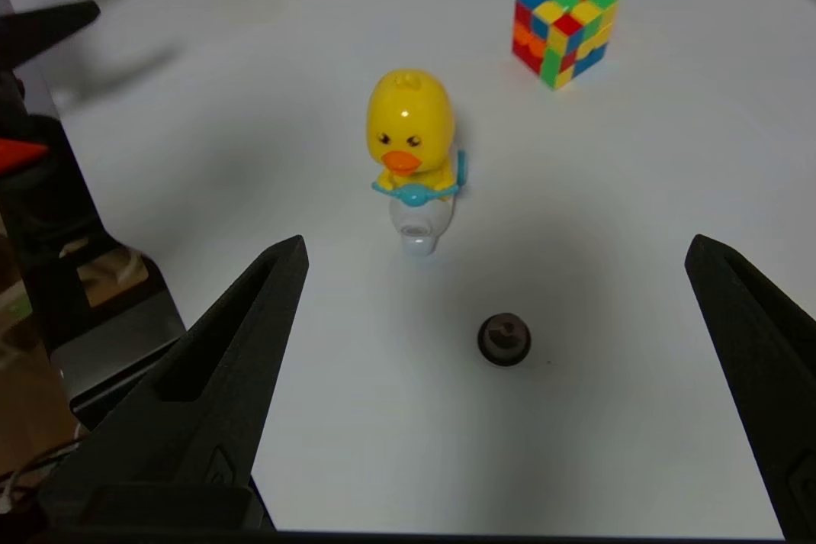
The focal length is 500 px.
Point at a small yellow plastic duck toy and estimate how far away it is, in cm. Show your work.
Location: (409, 110)
Edge pixels: (366, 131), (453, 129)
Apparent span = √((453 − 366)² + (131 − 129)²) = 87 px
Actual span ≈ 4.9 cm
Distance = focal length × actual span ÷ apparent span = 500 × 4.9 ÷ 87 = 28.2 cm
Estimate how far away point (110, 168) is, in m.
0.40
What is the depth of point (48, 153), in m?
0.42
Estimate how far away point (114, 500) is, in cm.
5.6
